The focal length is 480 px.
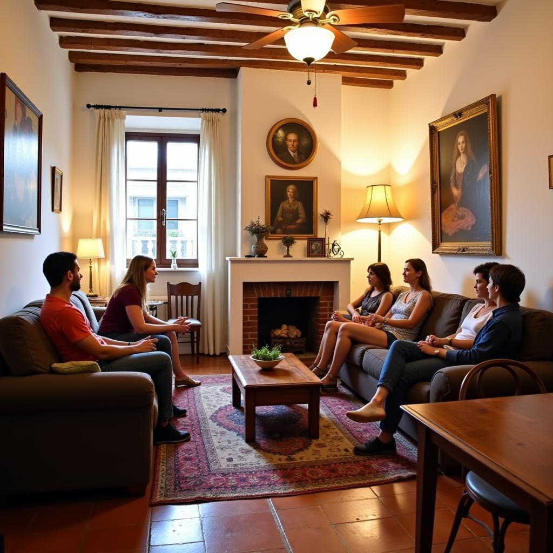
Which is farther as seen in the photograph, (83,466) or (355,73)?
(355,73)

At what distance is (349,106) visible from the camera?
5473 millimetres

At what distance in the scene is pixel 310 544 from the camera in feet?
6.38

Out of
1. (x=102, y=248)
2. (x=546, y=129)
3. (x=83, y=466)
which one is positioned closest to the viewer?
(x=83, y=466)

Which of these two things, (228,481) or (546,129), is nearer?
(228,481)

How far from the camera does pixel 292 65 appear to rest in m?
4.93

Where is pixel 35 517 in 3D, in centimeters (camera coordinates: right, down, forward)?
(-108, 108, 213)

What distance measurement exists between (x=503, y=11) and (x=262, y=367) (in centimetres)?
321

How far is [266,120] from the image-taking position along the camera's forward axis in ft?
16.6

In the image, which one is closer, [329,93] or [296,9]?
[296,9]

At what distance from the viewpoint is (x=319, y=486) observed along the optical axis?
242 cm

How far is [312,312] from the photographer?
215 inches

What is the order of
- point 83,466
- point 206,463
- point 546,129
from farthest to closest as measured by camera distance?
point 546,129 > point 206,463 > point 83,466

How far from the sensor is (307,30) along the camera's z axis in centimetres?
249

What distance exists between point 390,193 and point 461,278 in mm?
1357

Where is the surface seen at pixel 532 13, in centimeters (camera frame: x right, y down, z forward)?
(177, -181, 328)

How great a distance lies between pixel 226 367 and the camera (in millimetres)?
4836

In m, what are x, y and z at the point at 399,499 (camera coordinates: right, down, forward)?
(0.60, 1.08, 2.30)

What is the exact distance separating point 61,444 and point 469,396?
204cm

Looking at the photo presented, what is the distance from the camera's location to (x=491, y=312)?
2.92 meters

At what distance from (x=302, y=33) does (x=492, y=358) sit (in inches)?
79.8

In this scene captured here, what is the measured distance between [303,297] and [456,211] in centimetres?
200

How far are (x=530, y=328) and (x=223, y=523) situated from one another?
6.63ft
